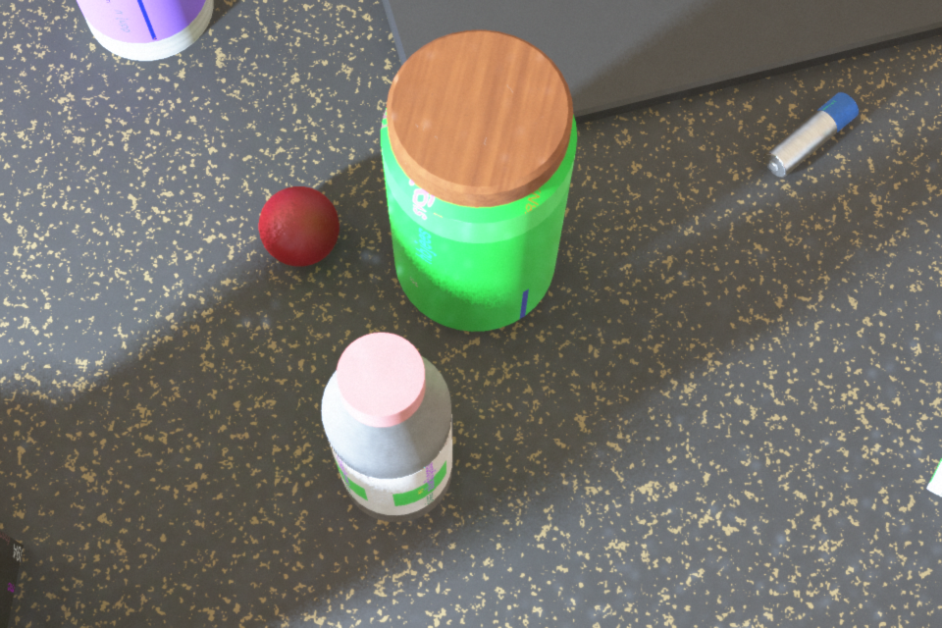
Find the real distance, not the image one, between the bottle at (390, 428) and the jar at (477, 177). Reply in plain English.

Taking depth into account, the bottle at (390, 428) and the jar at (477, 177) are 9.3cm apart.

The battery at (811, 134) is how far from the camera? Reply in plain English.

Measured from the camera, the battery at (811, 134) is 61.1cm away.

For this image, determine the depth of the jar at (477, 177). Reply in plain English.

The distance from the camera to the jar at (477, 177) is 46.0cm.

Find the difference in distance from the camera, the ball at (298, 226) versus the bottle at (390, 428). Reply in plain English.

The distance from the camera to the ball at (298, 226) minus the distance to the bottle at (390, 428) comes out to 11.4cm.

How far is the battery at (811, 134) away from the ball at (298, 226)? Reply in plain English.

The 3D distance between the battery at (811, 134) and the ball at (298, 226) comes to 24.2cm.

